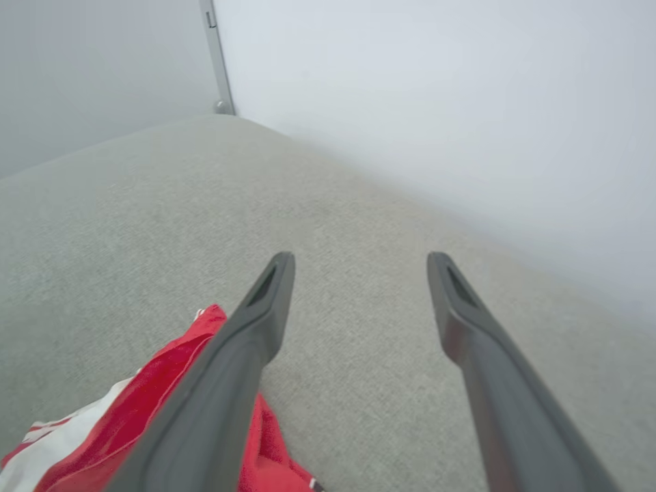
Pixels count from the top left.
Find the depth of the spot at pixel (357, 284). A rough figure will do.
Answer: Maybe 33cm.
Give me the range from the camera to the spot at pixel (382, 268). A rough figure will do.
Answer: About 34cm from the camera.
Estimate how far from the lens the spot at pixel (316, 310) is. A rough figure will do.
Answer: I'd estimate 30cm.
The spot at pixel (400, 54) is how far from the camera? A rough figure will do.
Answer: It's roughly 54cm from the lens.
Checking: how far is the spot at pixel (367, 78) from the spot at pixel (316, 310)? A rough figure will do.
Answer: The distance is about 49cm.
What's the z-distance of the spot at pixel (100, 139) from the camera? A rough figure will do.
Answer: The spot at pixel (100, 139) sits about 86cm away.
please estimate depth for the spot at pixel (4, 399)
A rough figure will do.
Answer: About 27cm.
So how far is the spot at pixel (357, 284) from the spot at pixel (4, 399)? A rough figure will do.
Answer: 30cm or so.
